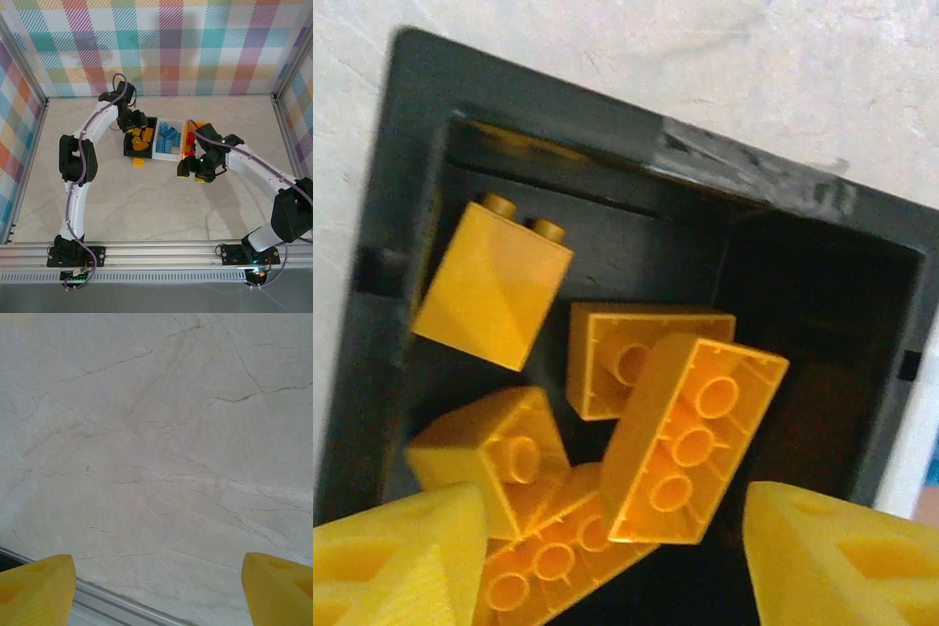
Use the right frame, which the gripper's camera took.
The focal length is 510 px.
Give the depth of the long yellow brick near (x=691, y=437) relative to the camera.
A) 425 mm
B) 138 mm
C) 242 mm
B
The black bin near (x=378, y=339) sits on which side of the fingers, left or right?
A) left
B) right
A
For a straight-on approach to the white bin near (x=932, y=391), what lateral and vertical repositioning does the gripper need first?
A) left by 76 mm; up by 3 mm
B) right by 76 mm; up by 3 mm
B
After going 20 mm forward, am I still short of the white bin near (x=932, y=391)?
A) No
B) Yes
B
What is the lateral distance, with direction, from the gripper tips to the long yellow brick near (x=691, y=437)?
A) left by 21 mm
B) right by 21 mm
B
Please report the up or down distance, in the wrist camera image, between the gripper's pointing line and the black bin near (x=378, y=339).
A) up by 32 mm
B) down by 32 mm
A
